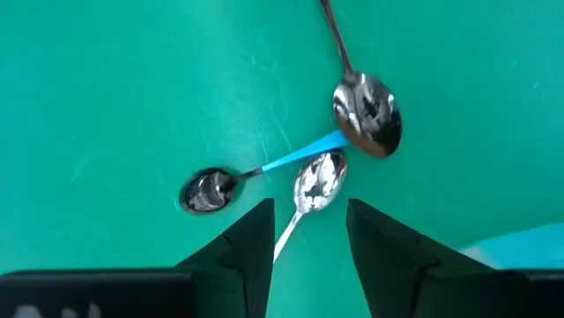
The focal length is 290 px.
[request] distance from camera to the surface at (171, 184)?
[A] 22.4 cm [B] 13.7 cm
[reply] A
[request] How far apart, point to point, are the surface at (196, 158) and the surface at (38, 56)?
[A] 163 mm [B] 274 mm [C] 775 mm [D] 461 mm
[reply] A
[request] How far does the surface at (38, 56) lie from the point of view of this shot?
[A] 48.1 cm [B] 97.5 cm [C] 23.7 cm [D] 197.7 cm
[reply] C
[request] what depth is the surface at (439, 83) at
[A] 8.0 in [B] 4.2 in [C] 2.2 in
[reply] A
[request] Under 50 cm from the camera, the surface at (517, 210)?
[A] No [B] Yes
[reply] B
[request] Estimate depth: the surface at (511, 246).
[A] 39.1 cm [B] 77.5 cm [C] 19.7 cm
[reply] C
